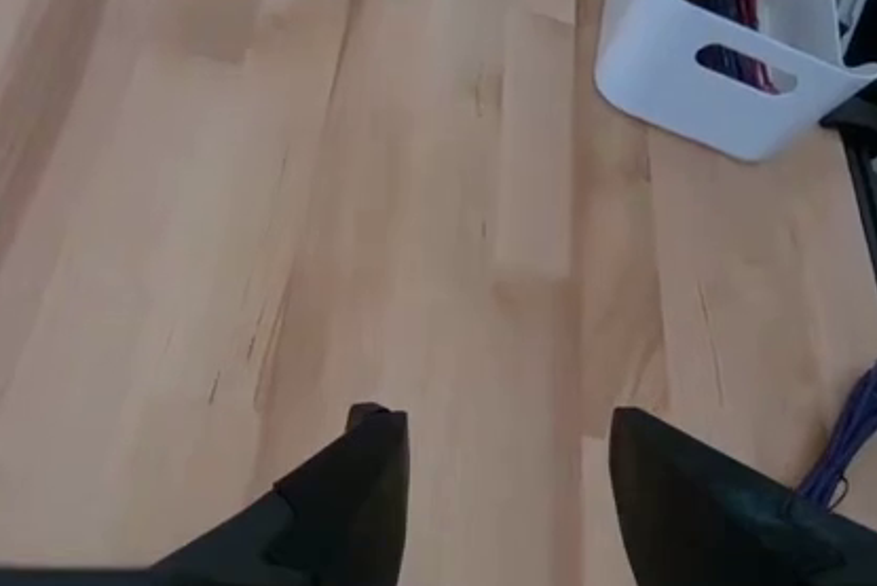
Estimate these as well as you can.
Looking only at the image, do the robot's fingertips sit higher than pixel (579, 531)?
Yes.
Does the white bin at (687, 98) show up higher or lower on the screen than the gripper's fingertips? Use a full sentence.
In the photo, the white bin at (687, 98) appears higher than the gripper's fingertips.
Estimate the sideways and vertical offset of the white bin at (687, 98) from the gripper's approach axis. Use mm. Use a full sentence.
Aligning the claw with the white bin at (687, 98) in the tool frame takes 122 millimetres right and 45 millimetres up.
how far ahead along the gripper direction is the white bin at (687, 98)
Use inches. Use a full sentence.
The axial distance from the jaws to the white bin at (687, 98) is 12.8 inches.
